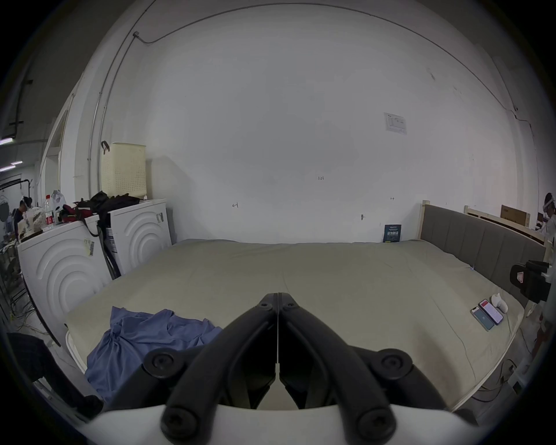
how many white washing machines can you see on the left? there are two of them.
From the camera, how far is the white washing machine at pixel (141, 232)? 87.5 centimeters
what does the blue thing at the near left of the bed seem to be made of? soft fabric
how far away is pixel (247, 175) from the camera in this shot 117.5 centimeters
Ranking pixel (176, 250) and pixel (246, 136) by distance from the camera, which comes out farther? pixel (246, 136)
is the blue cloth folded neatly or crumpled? it's crumpled up in a loose heap.
